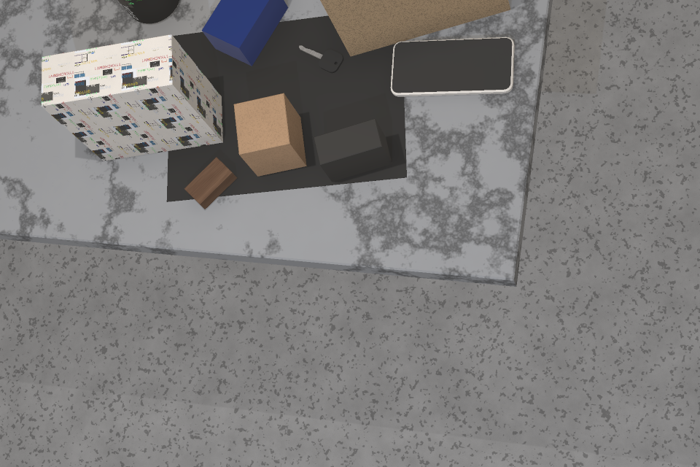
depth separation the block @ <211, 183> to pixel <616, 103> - 0.68 m
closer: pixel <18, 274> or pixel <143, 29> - pixel <143, 29>
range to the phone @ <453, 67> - 1.55 m
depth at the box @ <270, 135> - 1.51 m
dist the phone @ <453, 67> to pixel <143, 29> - 0.41 m
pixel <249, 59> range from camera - 1.61 m
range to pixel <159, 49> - 1.46 m
